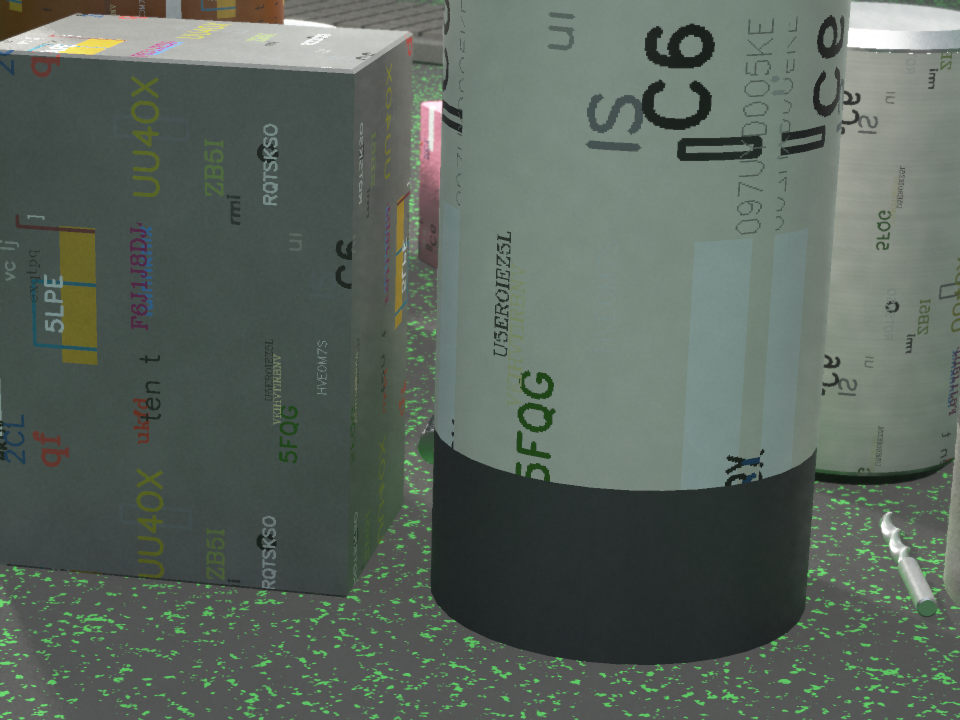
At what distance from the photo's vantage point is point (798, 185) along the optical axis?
473 millimetres

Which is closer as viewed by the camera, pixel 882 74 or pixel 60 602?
pixel 60 602

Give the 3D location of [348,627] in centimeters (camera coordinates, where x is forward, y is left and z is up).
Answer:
(50.5, 2.9, -6.0)

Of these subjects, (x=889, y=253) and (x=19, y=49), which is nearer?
(x=19, y=49)

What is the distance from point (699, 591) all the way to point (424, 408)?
0.622 feet

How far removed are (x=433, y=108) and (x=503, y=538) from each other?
13.63 inches

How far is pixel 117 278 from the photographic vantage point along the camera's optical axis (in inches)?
20.02

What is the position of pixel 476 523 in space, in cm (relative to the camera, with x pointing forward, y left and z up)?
(49.7, 0.1, -3.6)

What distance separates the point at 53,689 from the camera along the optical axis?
46.9cm

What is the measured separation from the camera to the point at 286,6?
138.1 centimetres

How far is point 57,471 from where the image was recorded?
20.64 inches

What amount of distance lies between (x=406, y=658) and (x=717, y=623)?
68mm

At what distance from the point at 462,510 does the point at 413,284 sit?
0.31 m

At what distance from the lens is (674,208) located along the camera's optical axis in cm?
46.1

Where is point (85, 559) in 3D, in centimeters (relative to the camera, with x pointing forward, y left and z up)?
(52.9, 9.2, -4.7)

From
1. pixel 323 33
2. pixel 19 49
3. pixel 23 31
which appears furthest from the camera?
pixel 23 31

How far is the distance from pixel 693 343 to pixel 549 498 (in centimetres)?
4.6

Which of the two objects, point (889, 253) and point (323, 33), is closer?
point (323, 33)

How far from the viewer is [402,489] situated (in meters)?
0.58

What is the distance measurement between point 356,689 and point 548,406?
2.82 inches

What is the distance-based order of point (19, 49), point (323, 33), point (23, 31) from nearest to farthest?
point (19, 49) → point (323, 33) → point (23, 31)

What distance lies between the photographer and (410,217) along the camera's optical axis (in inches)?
35.66

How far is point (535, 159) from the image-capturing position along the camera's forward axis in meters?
0.47
